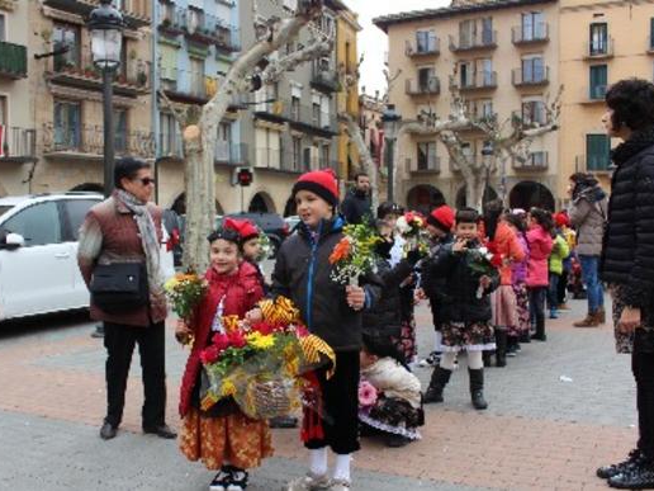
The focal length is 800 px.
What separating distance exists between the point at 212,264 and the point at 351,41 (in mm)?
49500

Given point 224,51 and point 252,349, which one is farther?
point 224,51

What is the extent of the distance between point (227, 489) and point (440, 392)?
2555 mm

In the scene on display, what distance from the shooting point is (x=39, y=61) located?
27630mm

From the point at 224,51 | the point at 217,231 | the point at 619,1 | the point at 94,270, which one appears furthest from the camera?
the point at 619,1

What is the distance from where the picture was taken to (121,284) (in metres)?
5.39

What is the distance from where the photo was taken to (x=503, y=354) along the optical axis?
323 inches

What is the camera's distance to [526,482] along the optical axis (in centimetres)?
458

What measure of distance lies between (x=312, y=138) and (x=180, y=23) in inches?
525

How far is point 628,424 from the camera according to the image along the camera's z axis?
5822mm

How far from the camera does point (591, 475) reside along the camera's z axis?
15.5 feet

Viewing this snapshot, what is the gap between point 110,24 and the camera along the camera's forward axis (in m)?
10.3

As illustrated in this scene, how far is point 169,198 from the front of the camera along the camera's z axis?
111 ft

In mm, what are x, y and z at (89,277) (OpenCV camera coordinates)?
(-1670, 223, 5578)

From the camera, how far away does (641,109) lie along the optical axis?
14.4ft

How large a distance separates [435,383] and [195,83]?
102 ft

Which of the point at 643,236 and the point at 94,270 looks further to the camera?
the point at 94,270

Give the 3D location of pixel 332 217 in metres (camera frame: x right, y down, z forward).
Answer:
(0.03, -0.15, 4.39)

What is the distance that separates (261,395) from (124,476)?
4.36 feet

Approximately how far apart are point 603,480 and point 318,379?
174 centimetres

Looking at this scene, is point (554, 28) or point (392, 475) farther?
point (554, 28)

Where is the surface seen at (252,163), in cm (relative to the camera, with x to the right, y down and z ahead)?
(-368, -409, 3967)

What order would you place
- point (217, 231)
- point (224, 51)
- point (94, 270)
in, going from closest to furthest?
1. point (217, 231)
2. point (94, 270)
3. point (224, 51)
